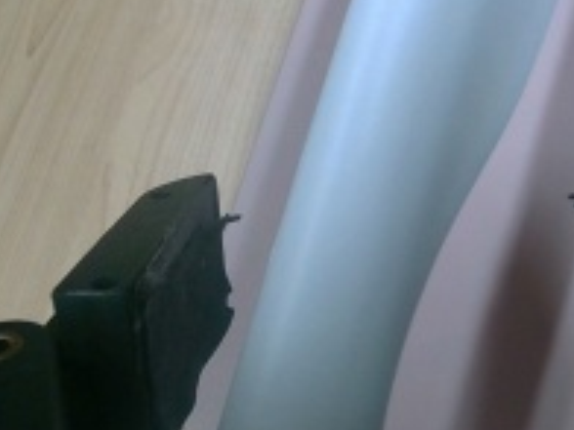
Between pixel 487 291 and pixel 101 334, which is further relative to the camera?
pixel 487 291

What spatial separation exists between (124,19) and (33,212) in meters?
0.10

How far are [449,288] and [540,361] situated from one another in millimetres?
31

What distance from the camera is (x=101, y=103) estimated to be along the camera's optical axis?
32.4cm

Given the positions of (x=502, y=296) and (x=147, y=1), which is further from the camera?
(x=147, y=1)

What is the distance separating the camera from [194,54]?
1.040 ft

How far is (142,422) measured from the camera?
3.16 inches

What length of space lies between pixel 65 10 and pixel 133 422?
30.3 cm

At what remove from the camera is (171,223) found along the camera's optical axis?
9.2 cm

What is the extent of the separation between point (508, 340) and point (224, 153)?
0.17m

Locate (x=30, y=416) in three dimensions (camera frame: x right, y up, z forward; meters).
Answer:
(-0.024, -0.020, 0.064)

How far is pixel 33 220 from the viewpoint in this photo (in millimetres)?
323

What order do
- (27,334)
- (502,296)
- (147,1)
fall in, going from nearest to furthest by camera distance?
(27,334), (502,296), (147,1)

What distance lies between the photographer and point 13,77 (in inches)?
13.36

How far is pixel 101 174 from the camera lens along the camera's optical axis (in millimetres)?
318

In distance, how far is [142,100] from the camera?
319mm

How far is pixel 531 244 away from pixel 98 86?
9.23 inches

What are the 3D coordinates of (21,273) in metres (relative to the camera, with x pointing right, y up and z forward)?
(-0.124, -0.028, 0.319)

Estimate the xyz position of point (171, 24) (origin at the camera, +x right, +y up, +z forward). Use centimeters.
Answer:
(-5.5, 9.3, 32.3)

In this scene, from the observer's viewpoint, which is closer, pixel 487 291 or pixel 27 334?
pixel 27 334

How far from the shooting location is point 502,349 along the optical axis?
0.17 metres

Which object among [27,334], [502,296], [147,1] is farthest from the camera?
[147,1]
